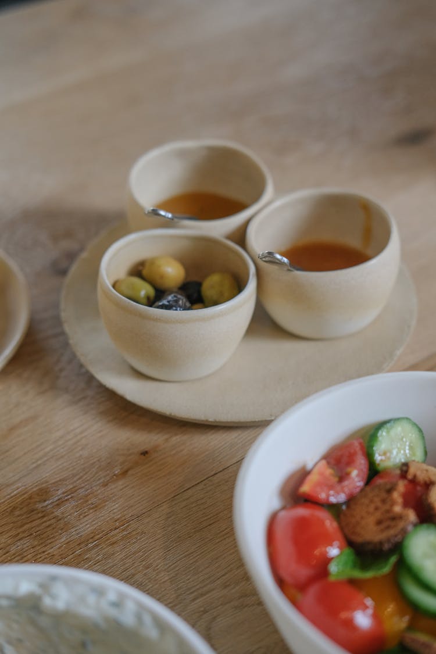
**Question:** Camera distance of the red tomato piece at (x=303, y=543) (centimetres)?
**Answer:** 48

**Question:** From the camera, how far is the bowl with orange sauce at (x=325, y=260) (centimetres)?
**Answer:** 65

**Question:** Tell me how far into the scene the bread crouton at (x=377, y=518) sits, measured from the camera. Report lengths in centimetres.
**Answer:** 48

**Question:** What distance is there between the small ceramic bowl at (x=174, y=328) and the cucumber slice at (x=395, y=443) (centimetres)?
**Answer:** 13

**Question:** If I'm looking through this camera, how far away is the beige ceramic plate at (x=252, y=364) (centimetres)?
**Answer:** 61

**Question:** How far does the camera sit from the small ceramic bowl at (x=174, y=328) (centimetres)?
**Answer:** 56

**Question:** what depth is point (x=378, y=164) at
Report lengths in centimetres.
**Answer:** 79

